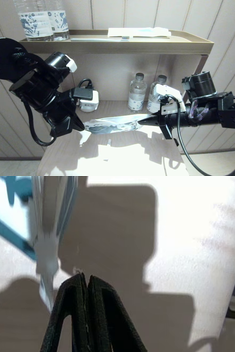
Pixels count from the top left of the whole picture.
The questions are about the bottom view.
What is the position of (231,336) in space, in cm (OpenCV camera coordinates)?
(32.4, 21.4, 106.1)

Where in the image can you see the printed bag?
[47,251]

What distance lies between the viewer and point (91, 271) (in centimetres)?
22.8

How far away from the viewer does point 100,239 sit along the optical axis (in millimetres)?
226

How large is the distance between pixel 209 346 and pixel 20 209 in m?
0.159

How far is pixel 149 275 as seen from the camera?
0.232m

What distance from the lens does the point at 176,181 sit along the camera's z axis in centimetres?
22.3

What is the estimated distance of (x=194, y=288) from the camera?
0.774 feet

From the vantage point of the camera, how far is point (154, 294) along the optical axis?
234 millimetres

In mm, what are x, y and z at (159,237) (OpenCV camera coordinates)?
(25, -16, 228)

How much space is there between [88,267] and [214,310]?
9.0cm

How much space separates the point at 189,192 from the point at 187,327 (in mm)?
87

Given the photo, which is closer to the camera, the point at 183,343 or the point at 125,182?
the point at 125,182

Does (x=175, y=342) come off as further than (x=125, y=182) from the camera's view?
Yes

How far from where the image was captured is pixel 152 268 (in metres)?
0.231

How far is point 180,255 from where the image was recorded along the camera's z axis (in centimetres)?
23.1
